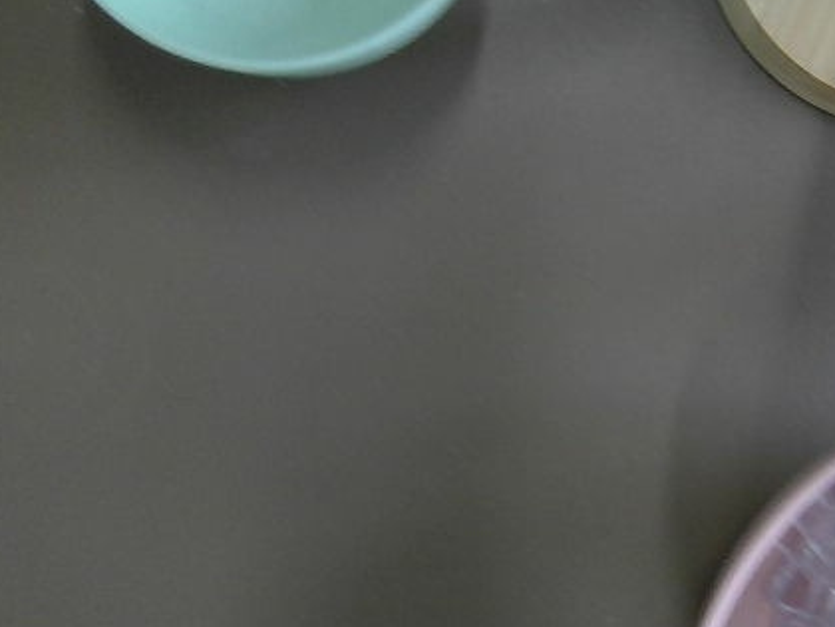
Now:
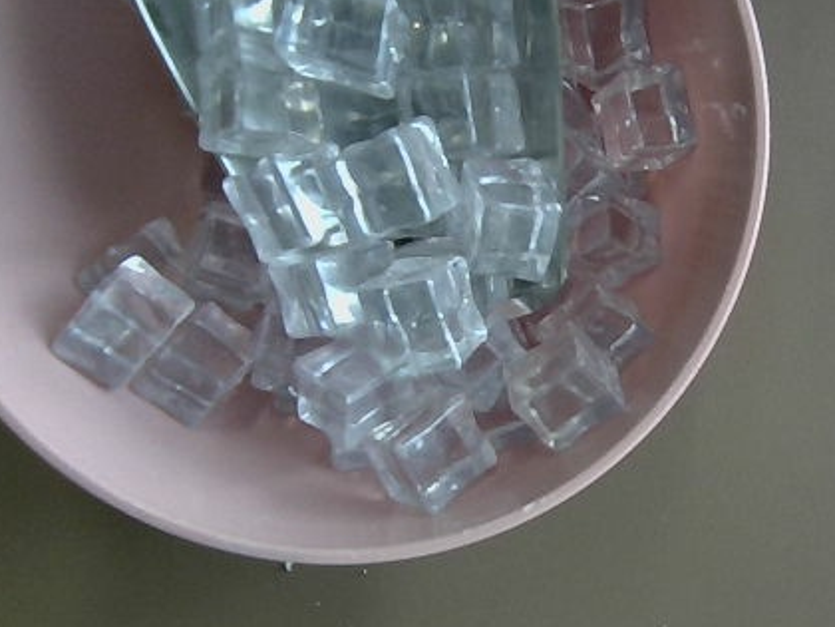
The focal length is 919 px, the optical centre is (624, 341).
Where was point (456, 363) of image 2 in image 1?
out of view
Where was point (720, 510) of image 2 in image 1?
out of view
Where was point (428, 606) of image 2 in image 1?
out of view
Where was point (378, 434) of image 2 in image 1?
out of view
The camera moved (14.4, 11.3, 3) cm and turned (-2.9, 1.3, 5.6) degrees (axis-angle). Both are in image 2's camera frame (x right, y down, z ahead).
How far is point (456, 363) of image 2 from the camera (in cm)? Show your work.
Match in image 1: out of view, so can't triangulate
Depth ≈ 22.3 cm
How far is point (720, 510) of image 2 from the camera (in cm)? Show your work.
Match in image 1: out of view, so can't triangulate
Depth ≈ 31.8 cm
